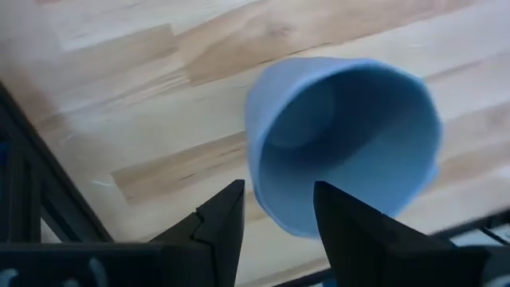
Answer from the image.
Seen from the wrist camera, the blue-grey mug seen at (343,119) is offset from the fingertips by 5.2 cm to the right.
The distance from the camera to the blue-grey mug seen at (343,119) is 18.8 cm.
